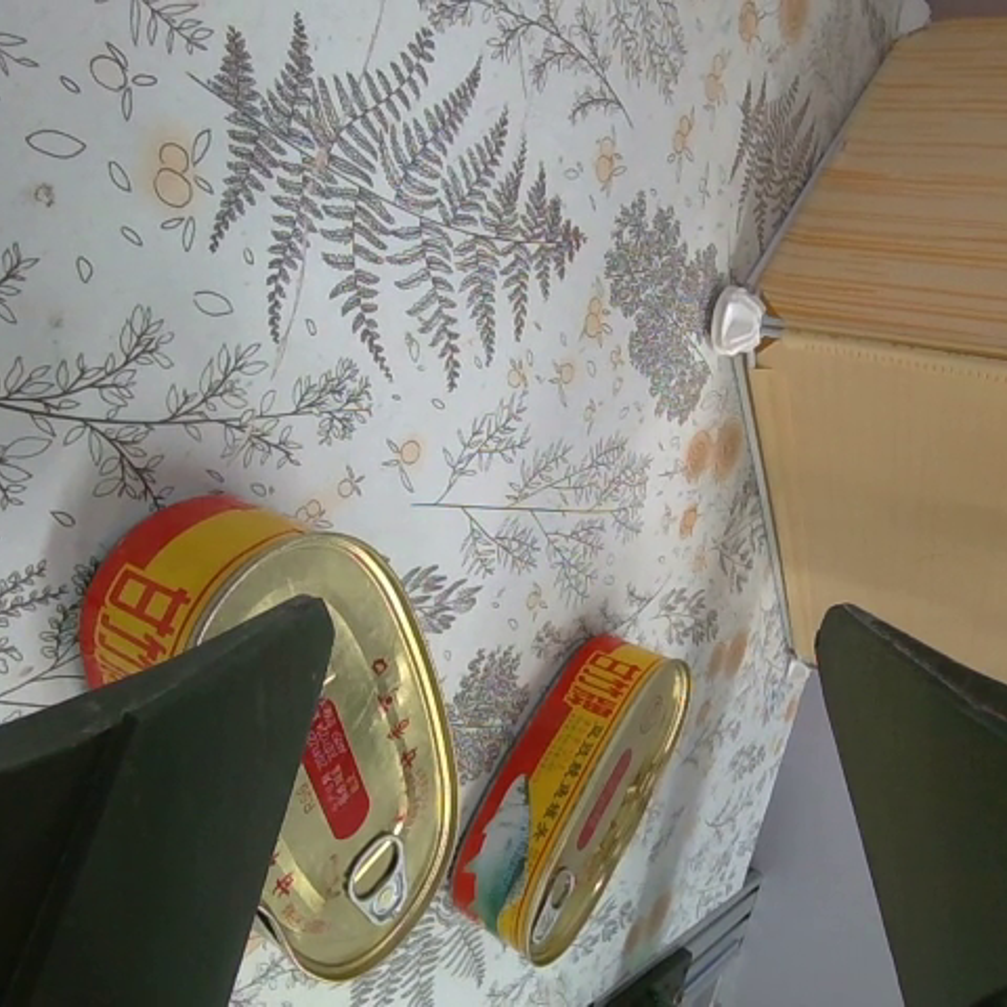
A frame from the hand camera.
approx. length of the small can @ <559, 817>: 13.5 cm.
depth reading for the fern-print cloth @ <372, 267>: 23.3 cm.
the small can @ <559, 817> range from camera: 33.5 cm.
